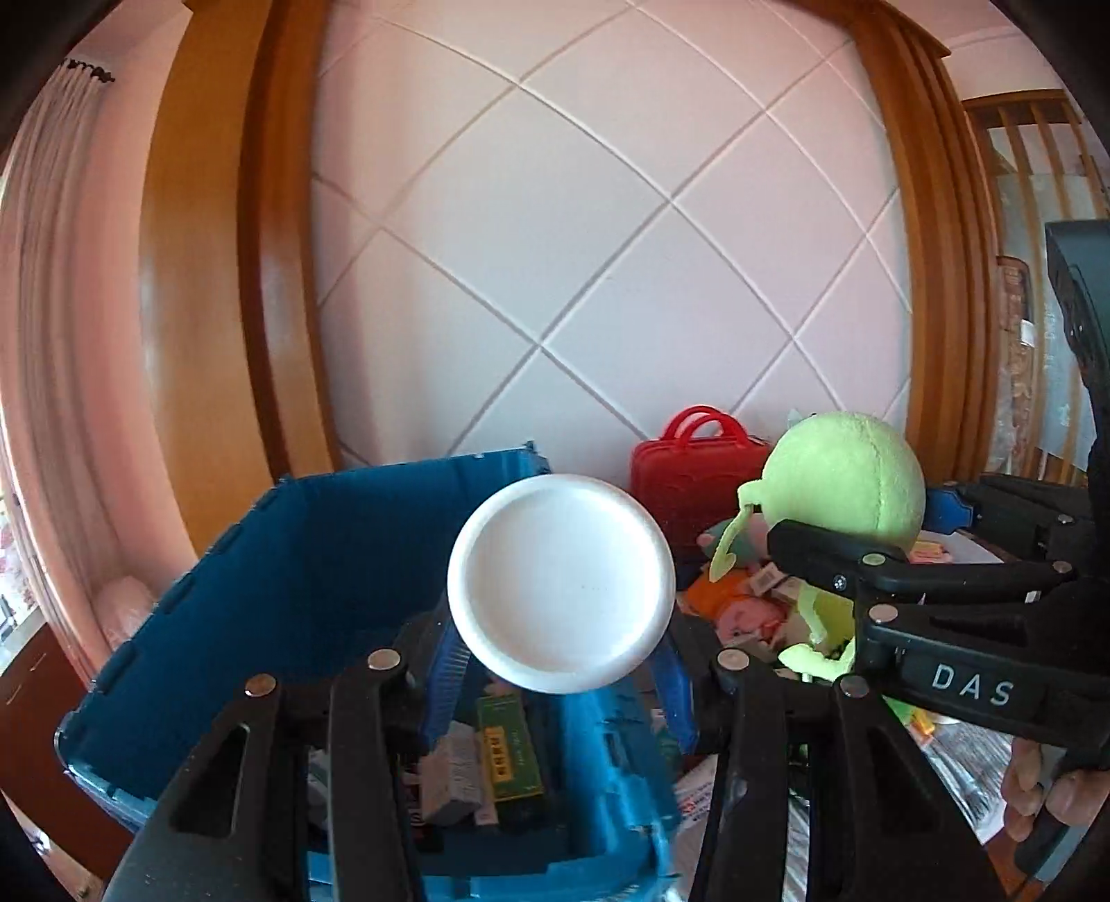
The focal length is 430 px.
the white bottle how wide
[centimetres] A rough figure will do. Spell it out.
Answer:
Five centimetres
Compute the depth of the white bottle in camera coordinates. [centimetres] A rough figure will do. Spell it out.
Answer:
Nine centimetres
